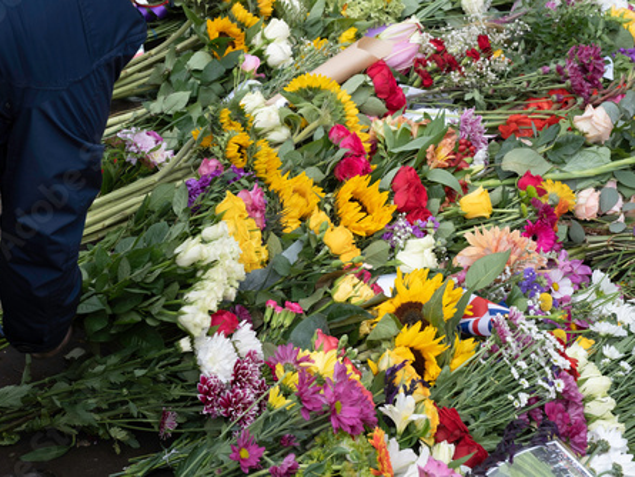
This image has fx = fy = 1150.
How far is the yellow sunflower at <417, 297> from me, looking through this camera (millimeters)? approx. 1606 millimeters
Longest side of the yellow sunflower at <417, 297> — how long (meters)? approx. 0.140 meters
